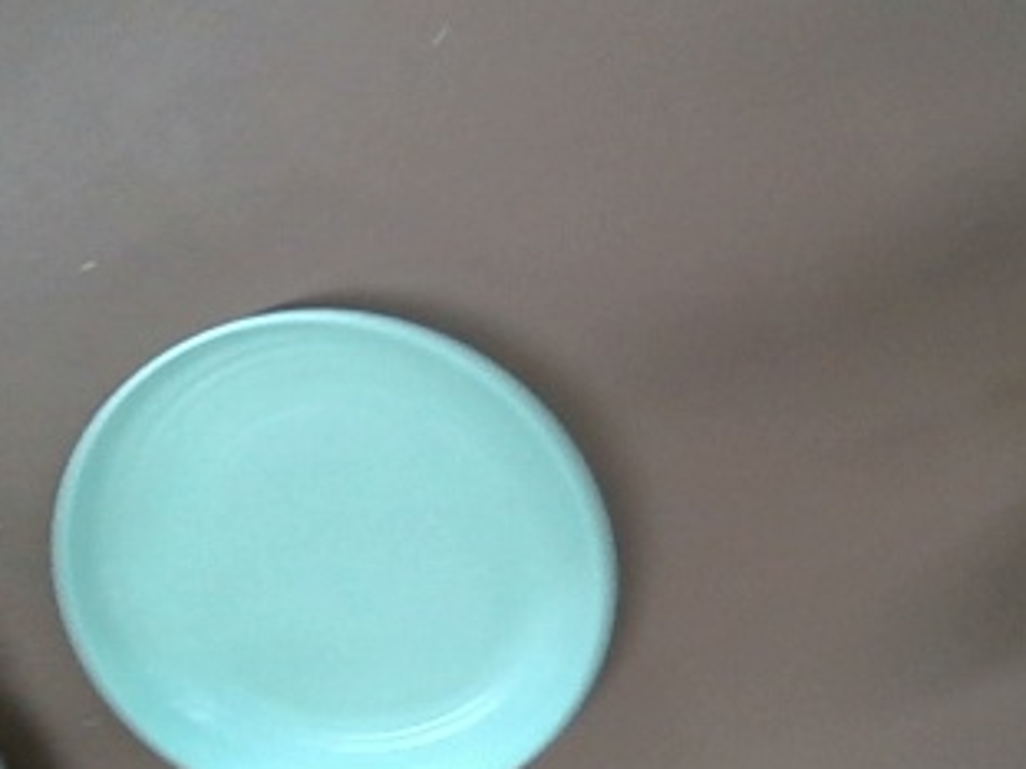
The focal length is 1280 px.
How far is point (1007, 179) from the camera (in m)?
0.415
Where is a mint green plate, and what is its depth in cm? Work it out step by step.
Location: (331, 549)
Endpoints: (141, 370), (530, 760)
Span in the image = sqrt((530 - 141)**2 + (760 - 370)**2) = 551 px
True span ~ 19.8 cm
Distance = focal length * true span / span in the image = 1280 * 19.8 / 551 = 46.0 cm
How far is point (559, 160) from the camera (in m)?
0.424
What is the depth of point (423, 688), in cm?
48.6
